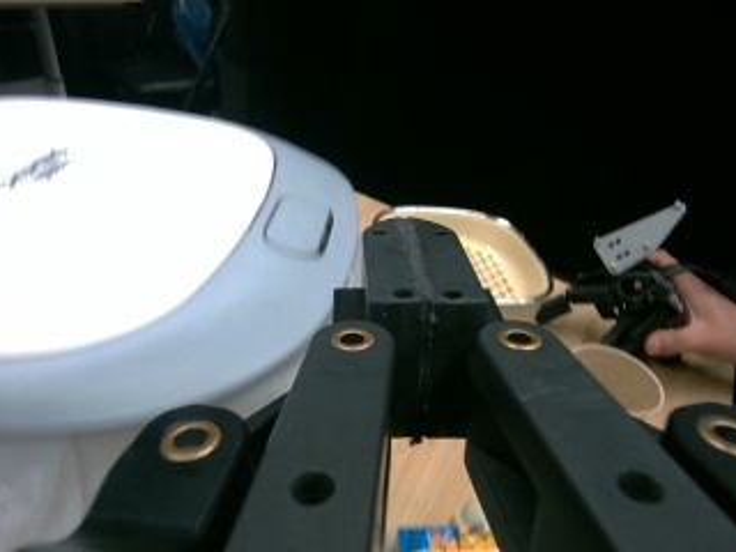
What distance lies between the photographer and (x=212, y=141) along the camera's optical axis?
0.227 metres

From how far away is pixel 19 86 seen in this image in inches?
70.86

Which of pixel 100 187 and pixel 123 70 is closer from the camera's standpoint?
pixel 100 187

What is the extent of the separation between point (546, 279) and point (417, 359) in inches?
13.80

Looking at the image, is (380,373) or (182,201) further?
(182,201)

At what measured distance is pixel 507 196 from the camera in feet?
3.811

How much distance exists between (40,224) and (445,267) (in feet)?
0.437

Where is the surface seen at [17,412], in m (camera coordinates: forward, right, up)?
(0.110, -0.078, -0.030)

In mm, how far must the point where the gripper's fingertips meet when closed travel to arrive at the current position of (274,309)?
52

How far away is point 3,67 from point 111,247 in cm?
219.5

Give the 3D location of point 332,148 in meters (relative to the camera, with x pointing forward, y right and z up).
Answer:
(1.642, -0.117, 0.419)

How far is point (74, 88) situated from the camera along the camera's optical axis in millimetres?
1988

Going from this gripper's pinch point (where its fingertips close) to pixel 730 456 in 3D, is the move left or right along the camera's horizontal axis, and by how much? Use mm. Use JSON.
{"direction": "right", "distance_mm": 36}

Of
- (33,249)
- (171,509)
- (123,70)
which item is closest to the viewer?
(171,509)

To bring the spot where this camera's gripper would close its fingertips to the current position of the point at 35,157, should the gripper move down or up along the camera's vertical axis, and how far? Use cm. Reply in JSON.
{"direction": "up", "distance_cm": 4.1}

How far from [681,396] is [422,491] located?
305 mm

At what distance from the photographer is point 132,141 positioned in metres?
0.215

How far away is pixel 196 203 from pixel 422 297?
121 mm

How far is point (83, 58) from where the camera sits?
1.970 metres

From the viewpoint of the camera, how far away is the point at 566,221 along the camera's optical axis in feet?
3.459

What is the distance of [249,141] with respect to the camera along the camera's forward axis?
0.234 m

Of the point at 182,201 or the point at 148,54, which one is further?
the point at 148,54

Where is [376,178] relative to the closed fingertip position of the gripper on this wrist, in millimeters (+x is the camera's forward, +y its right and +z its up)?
(1407, 20, 291)

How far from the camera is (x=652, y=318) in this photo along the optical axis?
468 mm

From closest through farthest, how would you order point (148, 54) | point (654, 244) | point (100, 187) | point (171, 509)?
point (171, 509), point (100, 187), point (654, 244), point (148, 54)

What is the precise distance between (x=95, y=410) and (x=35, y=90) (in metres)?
2.161

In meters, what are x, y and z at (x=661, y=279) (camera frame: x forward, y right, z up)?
(0.455, 0.270, -0.003)
